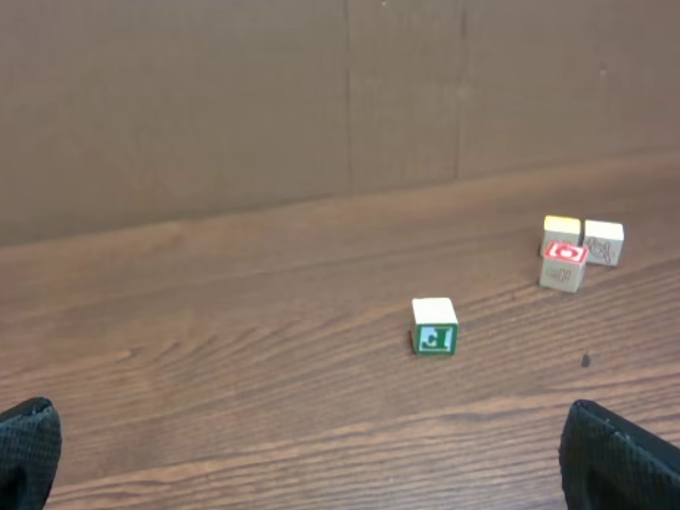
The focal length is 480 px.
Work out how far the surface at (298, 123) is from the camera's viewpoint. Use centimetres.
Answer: 59.2
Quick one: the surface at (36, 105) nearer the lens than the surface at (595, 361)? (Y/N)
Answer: N
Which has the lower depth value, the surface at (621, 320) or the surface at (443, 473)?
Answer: surface at (443, 473)
